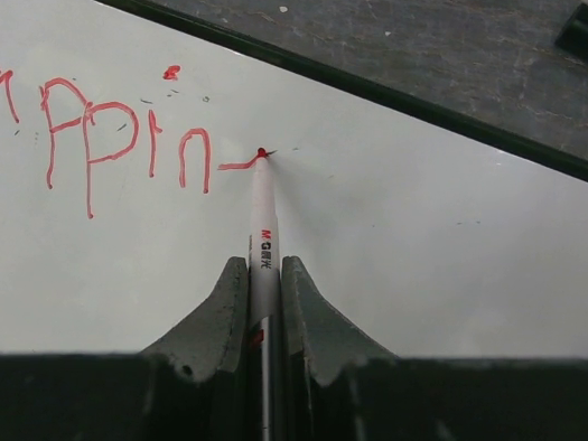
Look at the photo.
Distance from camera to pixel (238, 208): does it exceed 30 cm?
no
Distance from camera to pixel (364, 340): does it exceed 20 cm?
no
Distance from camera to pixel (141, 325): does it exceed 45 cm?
no
